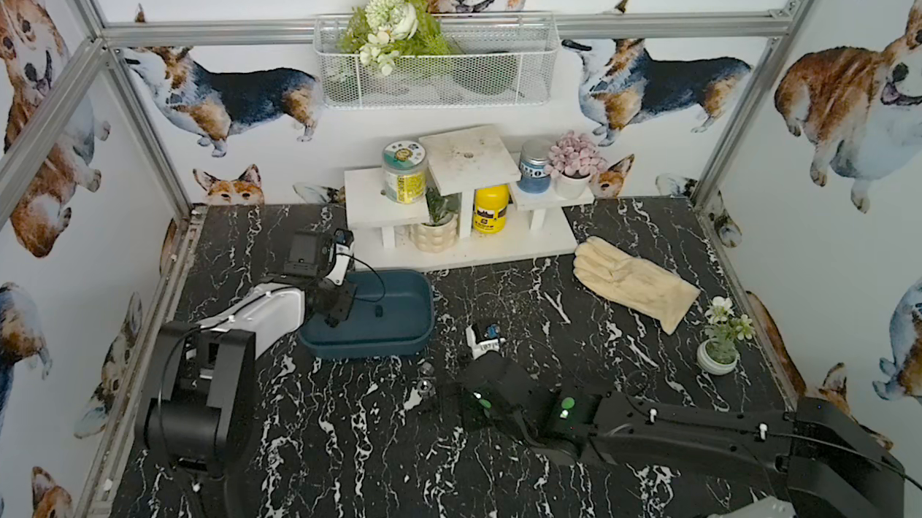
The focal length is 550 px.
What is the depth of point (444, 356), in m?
0.994
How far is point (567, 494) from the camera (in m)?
0.843
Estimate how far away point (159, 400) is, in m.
0.515
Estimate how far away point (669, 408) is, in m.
0.551
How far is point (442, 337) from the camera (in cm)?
102.1
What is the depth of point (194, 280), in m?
1.114
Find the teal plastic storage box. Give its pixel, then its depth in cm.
(391, 314), 105.4 cm
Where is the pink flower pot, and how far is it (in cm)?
(572, 163), 94.6 cm
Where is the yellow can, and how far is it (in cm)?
(492, 203), 109.5 cm
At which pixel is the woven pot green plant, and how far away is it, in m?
(439, 234), 1.081 m
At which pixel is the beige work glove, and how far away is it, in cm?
(650, 290), 108.4 cm
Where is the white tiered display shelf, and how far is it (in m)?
(474, 205), 1.099 m
